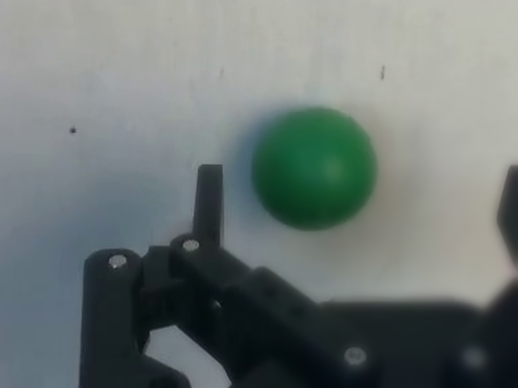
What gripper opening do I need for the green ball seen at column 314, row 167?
44 mm

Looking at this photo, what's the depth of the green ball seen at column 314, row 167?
265 mm

